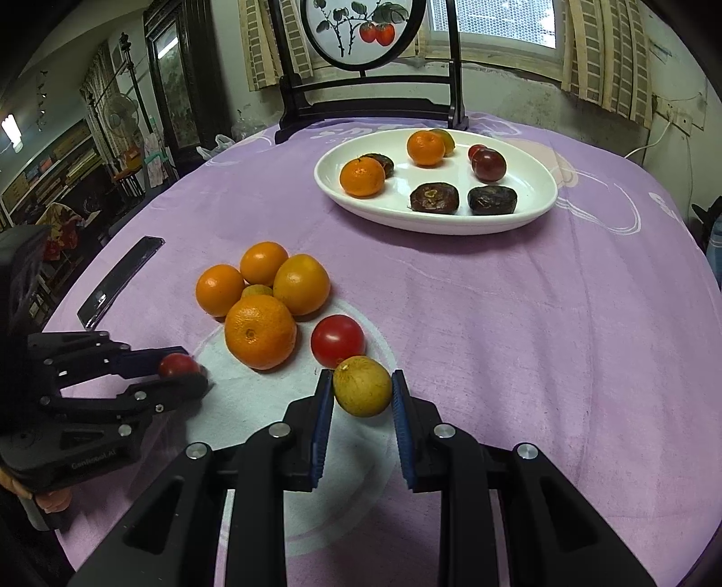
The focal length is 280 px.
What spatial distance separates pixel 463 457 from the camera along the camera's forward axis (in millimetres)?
63

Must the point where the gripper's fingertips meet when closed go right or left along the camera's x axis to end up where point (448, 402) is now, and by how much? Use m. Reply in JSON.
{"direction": "right", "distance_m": 0.044}

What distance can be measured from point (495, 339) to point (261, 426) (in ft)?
0.47

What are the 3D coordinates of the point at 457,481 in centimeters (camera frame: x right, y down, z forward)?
(2.3, 4.1, 5.5)

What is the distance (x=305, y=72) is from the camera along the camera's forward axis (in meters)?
0.84

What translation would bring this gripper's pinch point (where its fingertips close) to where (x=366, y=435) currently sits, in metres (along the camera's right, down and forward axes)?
(0.001, 0.027, 0.001)

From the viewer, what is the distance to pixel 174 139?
4.112ft

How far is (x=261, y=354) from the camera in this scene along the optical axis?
0.465 feet

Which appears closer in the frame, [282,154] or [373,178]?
[373,178]

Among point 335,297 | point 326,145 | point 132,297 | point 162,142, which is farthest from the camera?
point 162,142

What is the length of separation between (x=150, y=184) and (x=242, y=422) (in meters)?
2.15

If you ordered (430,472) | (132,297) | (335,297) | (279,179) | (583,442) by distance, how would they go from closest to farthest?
1. (430,472)
2. (583,442)
3. (335,297)
4. (132,297)
5. (279,179)

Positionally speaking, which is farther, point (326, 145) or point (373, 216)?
point (326, 145)

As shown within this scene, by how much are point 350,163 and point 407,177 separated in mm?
71

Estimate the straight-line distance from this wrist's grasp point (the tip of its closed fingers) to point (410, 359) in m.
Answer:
0.04

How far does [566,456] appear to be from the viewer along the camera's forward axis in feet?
0.33

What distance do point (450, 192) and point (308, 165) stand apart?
0.23m

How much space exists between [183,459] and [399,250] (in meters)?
0.19

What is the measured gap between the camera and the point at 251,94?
1.09 meters

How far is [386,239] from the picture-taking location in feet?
0.73

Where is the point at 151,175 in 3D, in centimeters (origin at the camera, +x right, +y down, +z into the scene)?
(-144.8, -90.8, 133.0)

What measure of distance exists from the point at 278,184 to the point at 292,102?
1.038ft

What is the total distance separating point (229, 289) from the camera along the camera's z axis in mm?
179

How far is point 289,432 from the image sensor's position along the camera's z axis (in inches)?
2.92

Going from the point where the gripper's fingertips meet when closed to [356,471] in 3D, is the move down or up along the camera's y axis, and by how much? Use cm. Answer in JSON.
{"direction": "down", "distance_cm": 4.3}

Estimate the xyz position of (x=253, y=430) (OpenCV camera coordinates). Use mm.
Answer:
(-61, 68, 137)
